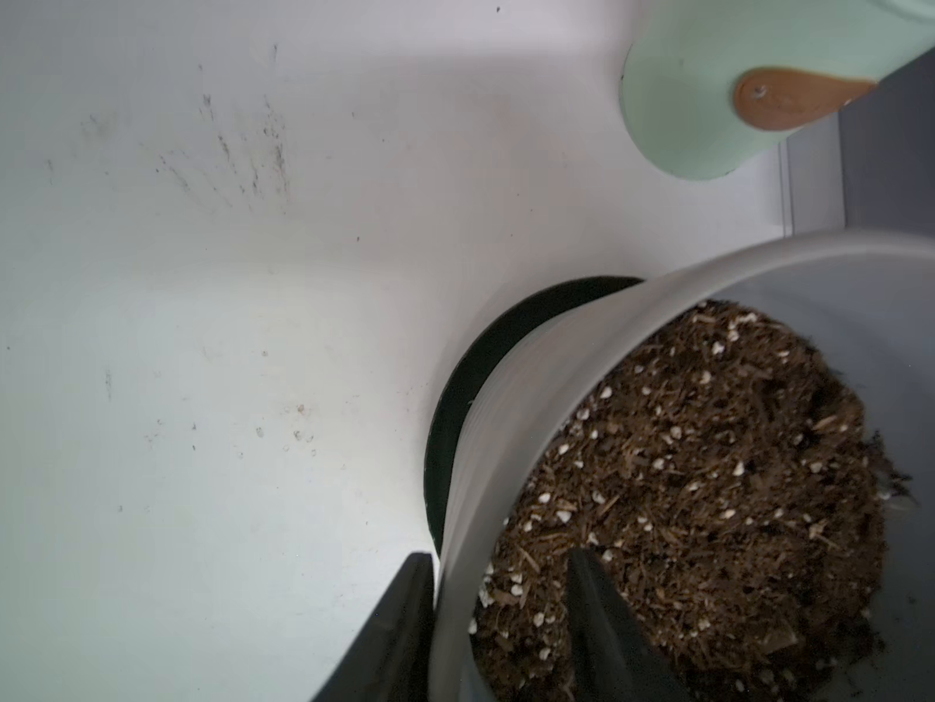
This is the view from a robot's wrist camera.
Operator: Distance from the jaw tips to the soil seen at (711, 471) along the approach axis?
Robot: 5.2 cm.
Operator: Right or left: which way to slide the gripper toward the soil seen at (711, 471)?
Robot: Right.
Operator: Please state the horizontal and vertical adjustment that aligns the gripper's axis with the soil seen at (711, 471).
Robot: Right 8.0 cm / down 2.1 cm.
